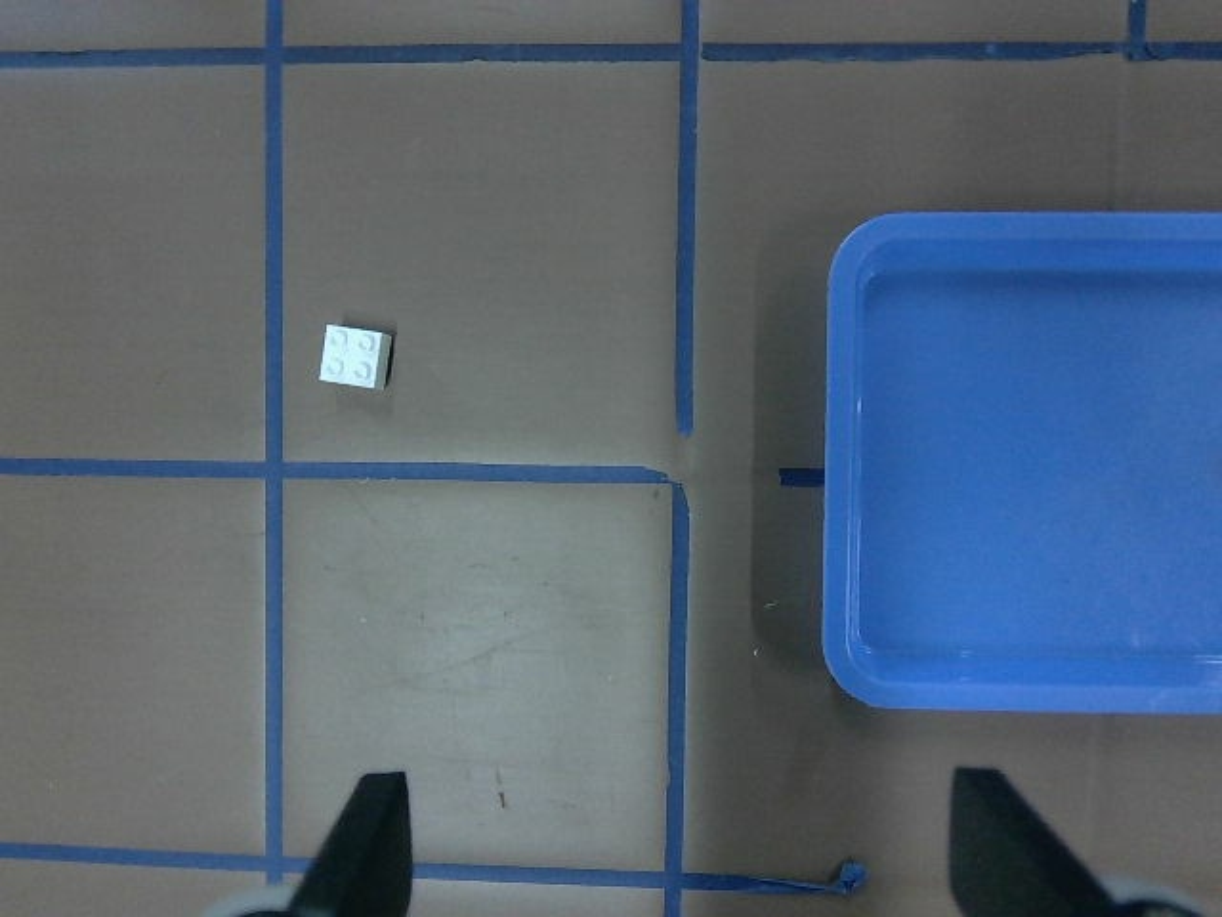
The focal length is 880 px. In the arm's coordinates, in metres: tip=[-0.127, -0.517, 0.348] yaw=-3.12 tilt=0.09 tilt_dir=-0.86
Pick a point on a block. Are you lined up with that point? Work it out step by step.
Block: pixel (354, 352)
Spot straight below the gripper: (671, 535)
Offset right in the image ≈ -0.184 m
Offset up in the image ≈ 0.108 m
Image right, in the arm's axes = (cos(yaw), sin(yaw)) = (cos(-3.12), sin(-3.12)) = (-1.000, -0.022)
Image up, in the arm's axes = (-sin(yaw), cos(yaw)) = (0.022, -1.000)
Move = offset right × image right + offset up × image up = -0.184 × (-1.000, -0.022) + 0.108 × (0.022, -1.000) = (0.186, -0.104) m
New position = tip + move = (-0.127, -0.517) + (0.186, -0.104) = (0.059, -0.621) m
Length of the move = √(0.186² + (-0.104)²) = 0.213 m
Lined up (within 0.02 m)? 0.213 ≥ 0.02, so no
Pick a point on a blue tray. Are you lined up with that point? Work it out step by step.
Blue tray: pixel (1024, 543)
Spot straight below the gripper: (671, 535)
Offset right in the image ≈ 0.200 m
Offset up in the image ≈ -0.004 m
Image right, in the arm's axes = (cos(yaw), sin(yaw)) = (cos(-3.12), sin(-3.12)) = (-1.000, -0.022)
Image up, in the arm's axes = (-sin(yaw), cos(yaw)) = (0.022, -1.000)
Move = offset right × image right + offset up × image up = 0.200 × (-1.000, -0.022) + (-0.004) × (0.022, -1.000) = (-0.200, 0.000) m
New position = tip + move = (-0.127, -0.517) + (-0.200, 0.000) = (-0.327, -0.517) m
Length of the move = √((-0.200)² + 0.000²) = 0.200 m
Lined up (within 0.02 m)? 0.200 ≥ 0.02, so no
